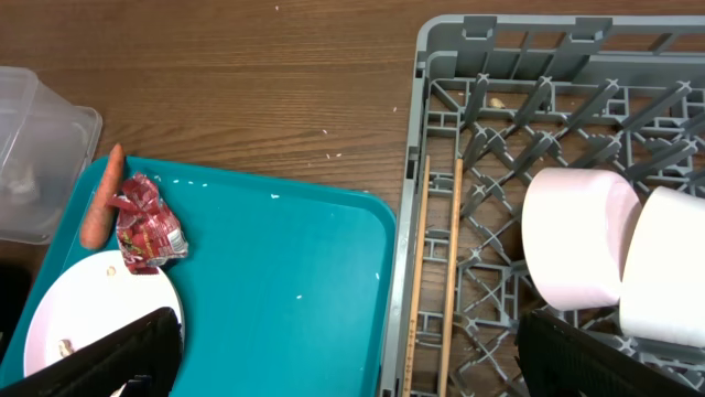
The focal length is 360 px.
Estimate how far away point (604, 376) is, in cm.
6.4
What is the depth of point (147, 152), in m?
0.466
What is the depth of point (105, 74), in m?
0.516
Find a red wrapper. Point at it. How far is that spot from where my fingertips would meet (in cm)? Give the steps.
Where the fingertips would meet: at (348, 328), depth ≈ 9.5 cm
Red wrapper: at (152, 243), depth ≈ 39.9 cm
Ahead = object depth - fingertip depth = 39.9 - 9.5 = 30.4 cm
Right of the fingertips ≈ -22.1 cm
Down from the fingertips ≈ 1.7 cm
Distance = √(ahead² + right² + down²) = √(30.4² + (-22.1)² + 1.7²) = 37.6 cm
